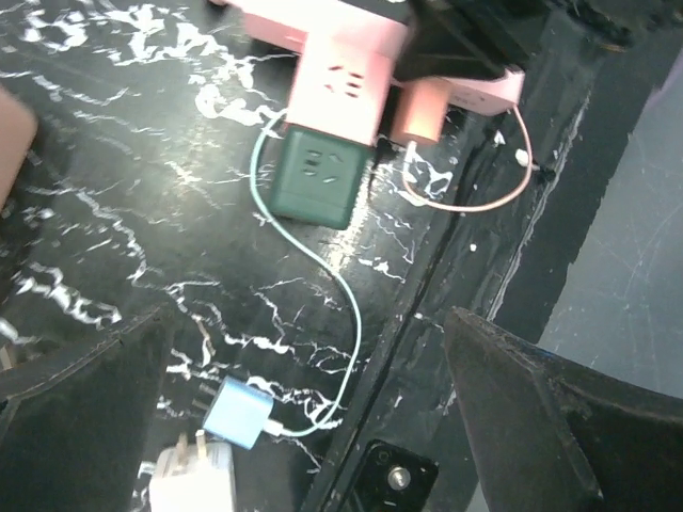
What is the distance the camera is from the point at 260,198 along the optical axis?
0.370m

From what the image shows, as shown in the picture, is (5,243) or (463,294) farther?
(463,294)

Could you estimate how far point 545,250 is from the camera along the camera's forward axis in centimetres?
42.4

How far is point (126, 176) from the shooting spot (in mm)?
347

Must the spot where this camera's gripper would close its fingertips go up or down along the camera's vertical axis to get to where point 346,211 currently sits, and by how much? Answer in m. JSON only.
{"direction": "up", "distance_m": 0.048}

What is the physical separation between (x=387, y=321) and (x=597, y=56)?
303mm

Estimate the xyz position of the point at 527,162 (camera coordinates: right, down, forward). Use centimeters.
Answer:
(16.4, -8.2, 41.7)

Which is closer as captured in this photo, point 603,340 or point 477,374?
point 477,374

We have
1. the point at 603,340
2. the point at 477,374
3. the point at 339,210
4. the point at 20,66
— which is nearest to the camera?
the point at 477,374

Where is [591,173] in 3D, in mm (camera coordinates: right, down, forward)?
(226, -75, 429)

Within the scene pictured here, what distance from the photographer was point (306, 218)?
0.294 meters

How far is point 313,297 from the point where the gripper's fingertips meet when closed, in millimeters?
236

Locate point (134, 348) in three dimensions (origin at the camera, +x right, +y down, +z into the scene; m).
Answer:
(-0.054, 0.024, 0.117)

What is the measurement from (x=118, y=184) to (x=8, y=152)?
75mm

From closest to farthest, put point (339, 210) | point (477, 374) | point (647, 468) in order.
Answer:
point (647, 468)
point (477, 374)
point (339, 210)

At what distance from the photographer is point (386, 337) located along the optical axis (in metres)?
0.401

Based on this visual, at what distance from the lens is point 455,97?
34.8 cm

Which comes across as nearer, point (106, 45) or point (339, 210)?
point (339, 210)

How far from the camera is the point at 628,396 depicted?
0.265 feet

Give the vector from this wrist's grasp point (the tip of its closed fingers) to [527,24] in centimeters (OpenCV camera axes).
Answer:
(10.5, -13.6, 8.9)

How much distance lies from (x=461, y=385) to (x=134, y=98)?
32.5 cm

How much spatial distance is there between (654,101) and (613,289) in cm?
17.7

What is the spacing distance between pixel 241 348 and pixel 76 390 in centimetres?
29.2

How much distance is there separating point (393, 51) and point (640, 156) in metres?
0.279

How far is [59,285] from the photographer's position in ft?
1.119

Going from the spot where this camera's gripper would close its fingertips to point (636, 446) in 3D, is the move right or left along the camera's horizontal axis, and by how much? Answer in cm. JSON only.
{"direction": "right", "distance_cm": 5.1}

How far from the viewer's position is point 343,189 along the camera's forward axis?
0.977 feet
